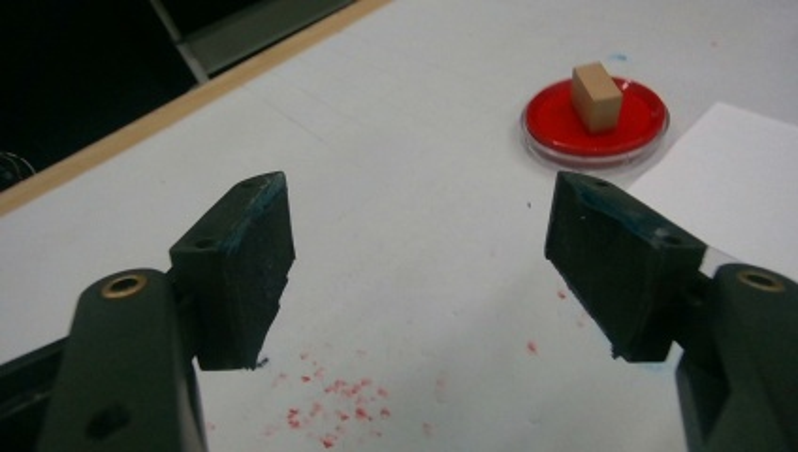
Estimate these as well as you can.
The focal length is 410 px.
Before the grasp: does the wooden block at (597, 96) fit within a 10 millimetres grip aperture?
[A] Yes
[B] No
[B] No
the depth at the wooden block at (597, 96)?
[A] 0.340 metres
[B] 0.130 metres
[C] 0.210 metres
[C] 0.210 metres
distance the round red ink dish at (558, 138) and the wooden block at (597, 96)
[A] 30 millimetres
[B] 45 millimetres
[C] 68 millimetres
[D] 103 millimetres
[A] 30 millimetres
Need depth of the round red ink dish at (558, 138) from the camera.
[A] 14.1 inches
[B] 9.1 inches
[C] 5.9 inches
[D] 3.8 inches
[B] 9.1 inches
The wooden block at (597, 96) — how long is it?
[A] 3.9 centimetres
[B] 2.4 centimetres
[A] 3.9 centimetres
